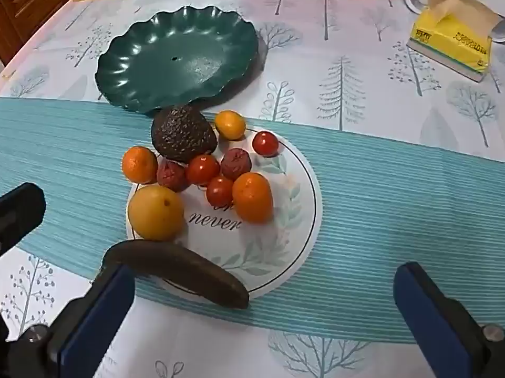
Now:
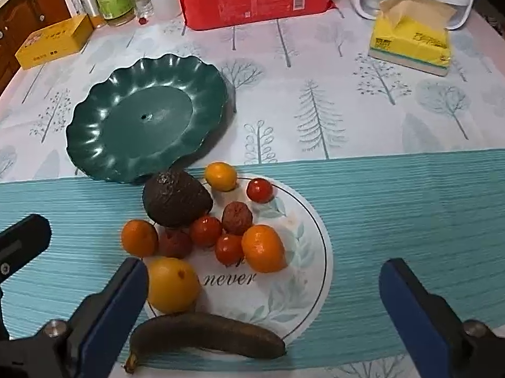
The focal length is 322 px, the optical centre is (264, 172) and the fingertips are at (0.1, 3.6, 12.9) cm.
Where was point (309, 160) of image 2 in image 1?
[322, 128]
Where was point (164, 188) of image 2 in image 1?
[172, 120]
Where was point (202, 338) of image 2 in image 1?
[171, 271]
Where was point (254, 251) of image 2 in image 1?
[242, 196]
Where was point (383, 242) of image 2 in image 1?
[377, 224]
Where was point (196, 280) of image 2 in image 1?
[182, 215]
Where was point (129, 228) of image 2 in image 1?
[132, 153]
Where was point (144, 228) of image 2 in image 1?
[146, 156]
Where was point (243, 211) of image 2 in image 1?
[243, 158]
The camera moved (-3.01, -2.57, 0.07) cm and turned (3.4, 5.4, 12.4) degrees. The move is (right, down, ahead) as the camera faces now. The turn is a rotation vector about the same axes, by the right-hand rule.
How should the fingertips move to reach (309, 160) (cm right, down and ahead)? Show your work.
In image 1: (322, 128)
Lens distortion: small
With the camera's turn undone = (322, 128) rotated by (-3.4, -5.4, -12.4) degrees = (283, 140)
Shift in x = 283 − 309 = -26 px
Pixels from centre = 283 − 264 = 19 px
Depth = (focal length × move right − pixels from centre × move ahead) / shift = (322 × (-3.01) − 19 × 0.07) / (-26) = (-969.22 − 1.33) / (-26) = -970.55 / (-26) = 37.3 cm
Right of the camera = (x − centre x) × depth / focal length = (309 − 264) × 37.3 / 322 = 5.2 cm
Down from the camera = (y − centre y) × depth / focal length = (160 − 172) × 37.3 / 322 = -1.4 cm
Offset = (right, down, depth) − fingertips = (5.2, -1.4, 37.3) − (0.1, 3.6, 12.9) = (5.1, -5.0, 24.4) cm
Is that point where the fingertips would close? no
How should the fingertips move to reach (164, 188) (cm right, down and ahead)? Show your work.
In image 1: (172, 120)
Lens distortion: small
With the camera's turn undone = (172, 120) rotated by (-3.4, -5.4, -12.4) degrees = (132, 163)
Shift in x = 132 − 164 = -32 px
Pixels from centre = 132 − 264 = -132 px
Depth = (focal length × move right − pixels from centre × move ahead) / shift = (322 × (-3.01) − (-132) × 0.07) / (-32) = (-969.22 − (-9.24)) / (-32) = -959.98 / (-32) = 30.0 cm
Right of the camera ≈ -9.7 cm
Down from the camera ≈ 1.6 cm
Offset = (right, down, depth) − fingertips = (-9.7, 1.6, 30.0) − (0.1, 3.6, 12.9) = (-9.8, -2.0, 17.1) cm
Is that point where the fingertips would close? no
